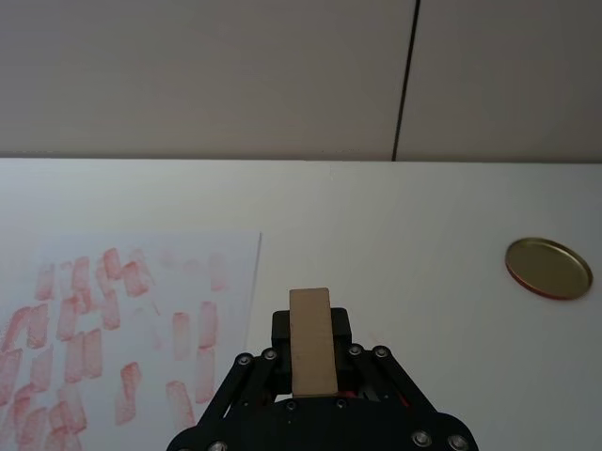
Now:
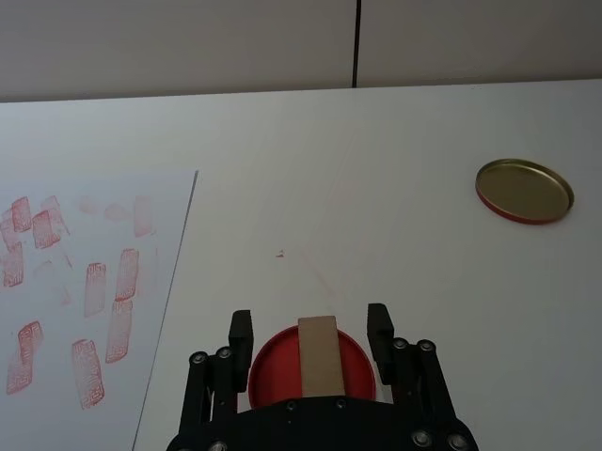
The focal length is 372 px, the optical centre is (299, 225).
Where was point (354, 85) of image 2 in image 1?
[394, 157]
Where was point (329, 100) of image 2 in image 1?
[374, 171]
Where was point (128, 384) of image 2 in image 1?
hidden
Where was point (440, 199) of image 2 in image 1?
[474, 271]
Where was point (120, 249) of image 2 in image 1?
[200, 301]
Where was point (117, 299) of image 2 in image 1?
[200, 346]
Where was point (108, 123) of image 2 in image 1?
[181, 183]
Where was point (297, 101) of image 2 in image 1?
[345, 171]
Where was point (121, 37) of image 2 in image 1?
[198, 110]
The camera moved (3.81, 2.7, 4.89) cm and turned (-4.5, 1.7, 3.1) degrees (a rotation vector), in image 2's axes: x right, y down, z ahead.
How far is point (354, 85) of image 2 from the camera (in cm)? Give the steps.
Match in image 1: (394, 157)
Lens distortion: small
Without the rotation = (394, 157) rotated by (4.5, -1.7, -3.1) degrees = (379, 122)
Shift in y = 122 - 85 = 37 px
Pixels from centre = 122 - 225 = -103 px
Depth = (focal length · move down - pixels from centre · move ahead) / shift = (372 · 2.7 - (-103) · 4.89) / 37 = (1004.4 - (-503.67)) / 37 = 1508.07 / 37 = 40.8 cm
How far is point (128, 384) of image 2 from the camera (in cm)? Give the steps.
Match in image 1: hidden, so can't triangulate
Depth ≈ 20.2 cm
